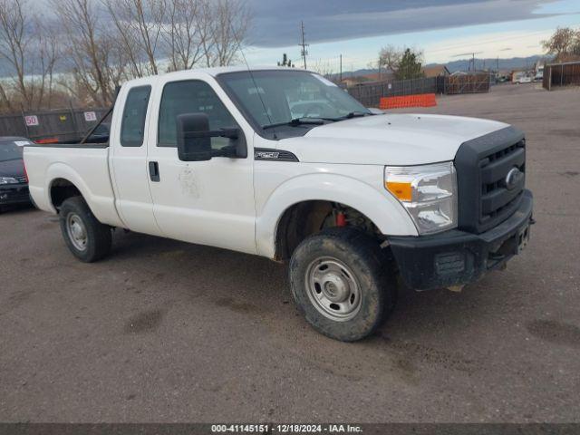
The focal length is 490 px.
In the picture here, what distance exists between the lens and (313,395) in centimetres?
302

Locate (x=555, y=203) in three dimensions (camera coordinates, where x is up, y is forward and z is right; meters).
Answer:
(0.20, 6.90, 3.76)

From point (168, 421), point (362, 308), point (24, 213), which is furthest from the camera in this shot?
point (24, 213)

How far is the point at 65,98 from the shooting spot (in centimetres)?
3034

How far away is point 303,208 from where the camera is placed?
391cm

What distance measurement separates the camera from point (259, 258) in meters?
5.55

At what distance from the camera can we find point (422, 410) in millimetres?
2814

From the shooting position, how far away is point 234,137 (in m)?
3.80

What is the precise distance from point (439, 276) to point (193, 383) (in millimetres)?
1761

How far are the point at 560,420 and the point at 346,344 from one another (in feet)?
4.65

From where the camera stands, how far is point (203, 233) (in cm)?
434

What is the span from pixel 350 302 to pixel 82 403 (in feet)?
6.27

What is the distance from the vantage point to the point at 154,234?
4949 mm

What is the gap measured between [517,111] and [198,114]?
888 inches

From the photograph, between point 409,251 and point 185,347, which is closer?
point 409,251

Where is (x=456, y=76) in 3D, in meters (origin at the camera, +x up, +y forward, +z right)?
(16.15, 55.88, 19.05)

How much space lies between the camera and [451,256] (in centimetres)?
309

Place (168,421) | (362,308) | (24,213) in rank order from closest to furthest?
(168,421) < (362,308) < (24,213)

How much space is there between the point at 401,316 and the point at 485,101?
33.7 metres

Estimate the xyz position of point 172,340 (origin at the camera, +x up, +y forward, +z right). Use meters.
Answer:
(-0.97, 3.84, -0.92)

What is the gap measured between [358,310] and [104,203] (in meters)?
3.15

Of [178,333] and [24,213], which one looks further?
[24,213]
